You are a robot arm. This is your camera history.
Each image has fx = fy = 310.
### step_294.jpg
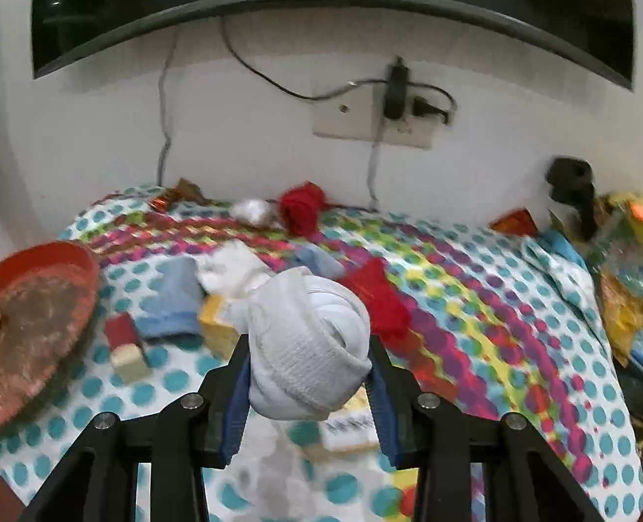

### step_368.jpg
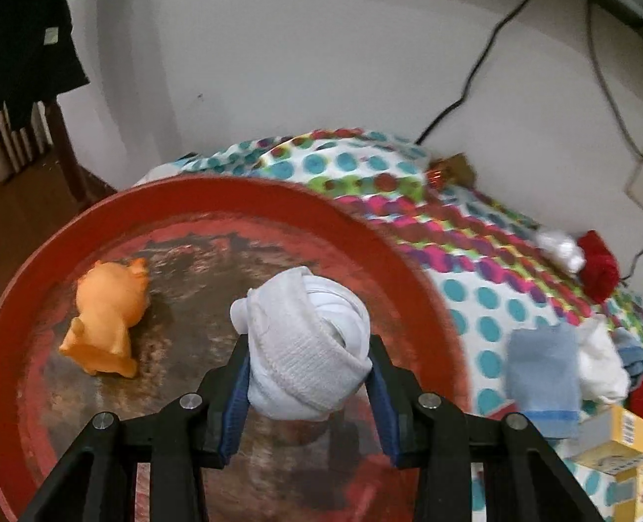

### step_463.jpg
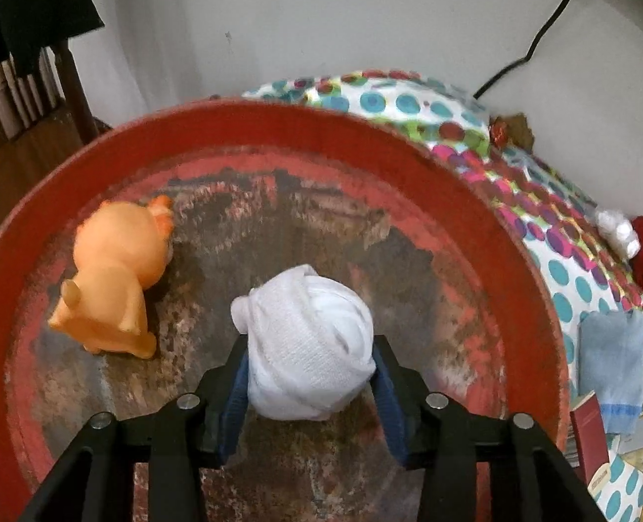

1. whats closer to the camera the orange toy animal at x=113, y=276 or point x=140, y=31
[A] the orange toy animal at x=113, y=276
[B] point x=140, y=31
A
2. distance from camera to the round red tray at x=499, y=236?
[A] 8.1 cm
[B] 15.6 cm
B
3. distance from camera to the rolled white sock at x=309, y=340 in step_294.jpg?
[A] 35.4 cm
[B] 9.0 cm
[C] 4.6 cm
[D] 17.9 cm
B
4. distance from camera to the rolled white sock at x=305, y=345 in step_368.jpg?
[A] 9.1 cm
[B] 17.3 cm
A
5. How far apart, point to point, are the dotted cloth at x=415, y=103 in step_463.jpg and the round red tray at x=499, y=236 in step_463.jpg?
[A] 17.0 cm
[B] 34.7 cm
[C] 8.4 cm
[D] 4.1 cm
A
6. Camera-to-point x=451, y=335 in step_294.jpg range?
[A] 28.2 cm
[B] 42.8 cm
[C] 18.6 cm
A
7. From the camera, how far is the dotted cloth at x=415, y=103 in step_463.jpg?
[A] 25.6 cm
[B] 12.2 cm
A
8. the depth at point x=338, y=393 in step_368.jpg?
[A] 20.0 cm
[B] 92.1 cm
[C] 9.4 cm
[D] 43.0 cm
C
